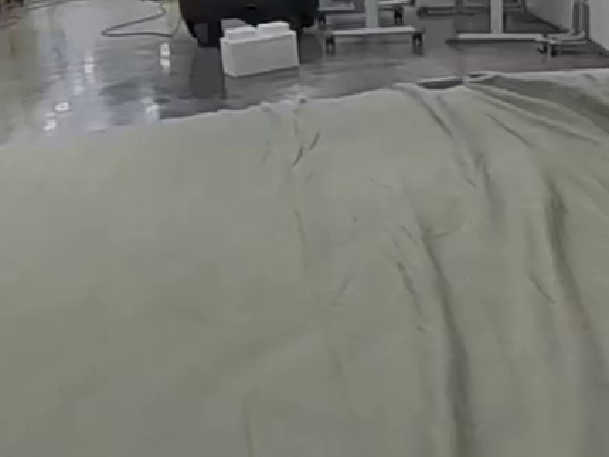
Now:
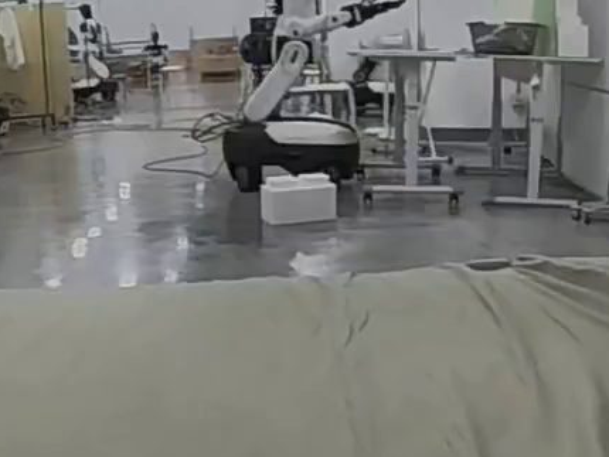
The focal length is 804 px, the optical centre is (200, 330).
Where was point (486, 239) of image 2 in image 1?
[451, 76]
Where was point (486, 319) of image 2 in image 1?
[436, 131]
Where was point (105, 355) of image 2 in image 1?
[57, 197]
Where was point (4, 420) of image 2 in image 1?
out of view
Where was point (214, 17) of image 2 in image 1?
out of view
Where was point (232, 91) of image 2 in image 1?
out of view
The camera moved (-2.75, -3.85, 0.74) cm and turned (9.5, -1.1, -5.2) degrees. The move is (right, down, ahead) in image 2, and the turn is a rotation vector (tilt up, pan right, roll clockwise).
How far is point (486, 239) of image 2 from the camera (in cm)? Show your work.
Same point in image 1: (451, 76)
Lens distortion: too large to triangulate
Depth ≈ 306.5 cm
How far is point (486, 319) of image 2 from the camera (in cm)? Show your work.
Same point in image 1: (436, 131)
Lens distortion: too large to triangulate
Depth ≈ 84.0 cm
